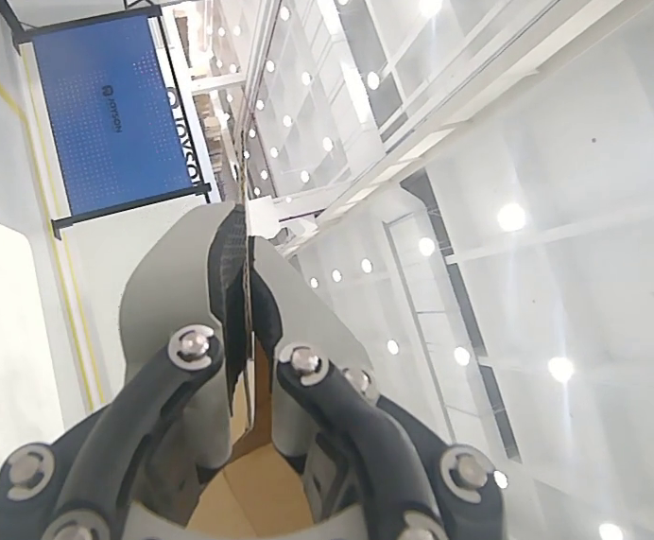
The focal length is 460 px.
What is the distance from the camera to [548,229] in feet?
16.205

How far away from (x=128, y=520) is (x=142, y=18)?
4071mm

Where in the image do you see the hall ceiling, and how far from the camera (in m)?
(619,164), 4.326 m

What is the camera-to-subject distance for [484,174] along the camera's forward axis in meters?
5.440

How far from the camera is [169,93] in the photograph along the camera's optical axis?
3.251 meters

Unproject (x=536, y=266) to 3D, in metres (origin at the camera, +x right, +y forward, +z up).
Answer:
(2.171, 5.100, 0.047)

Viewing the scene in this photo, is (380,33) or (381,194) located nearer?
(380,33)

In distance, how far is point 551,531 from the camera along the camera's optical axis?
17.503 ft

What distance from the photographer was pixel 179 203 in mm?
3220

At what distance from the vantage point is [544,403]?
524.9 centimetres

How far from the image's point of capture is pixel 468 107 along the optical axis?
192.83 inches

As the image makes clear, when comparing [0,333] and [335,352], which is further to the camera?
[0,333]

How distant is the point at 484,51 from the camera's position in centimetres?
452.3

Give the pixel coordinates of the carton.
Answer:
(250,484)

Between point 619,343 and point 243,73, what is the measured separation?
203.18 inches

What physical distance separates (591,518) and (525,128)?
398.9cm

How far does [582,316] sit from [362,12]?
3.949 meters

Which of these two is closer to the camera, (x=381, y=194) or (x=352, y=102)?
(x=352, y=102)

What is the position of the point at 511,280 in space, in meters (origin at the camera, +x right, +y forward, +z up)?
(2.024, 5.372, -0.108)
